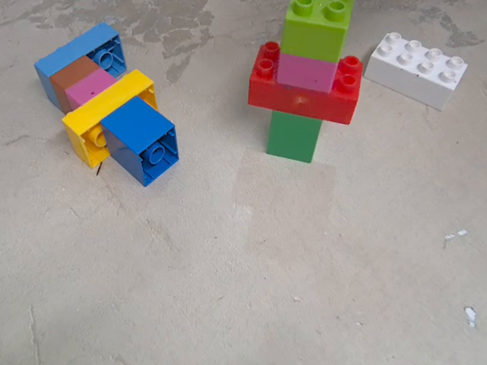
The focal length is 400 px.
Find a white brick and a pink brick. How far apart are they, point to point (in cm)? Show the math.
White brick: at (408, 66), depth ≈ 29.5 cm
Pink brick: at (301, 71), depth ≈ 21.3 cm
Offset in the image plane ≈ 10.1 cm
Depth offset = 29.5 - 21.3 = 8.2 cm
Straight-line distance = √(offset in the image plane² + depth offset²) = √(10.1² + 8.2²) = 13.0 cm
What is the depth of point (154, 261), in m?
0.24
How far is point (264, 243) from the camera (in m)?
0.24
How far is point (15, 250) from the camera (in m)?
0.24
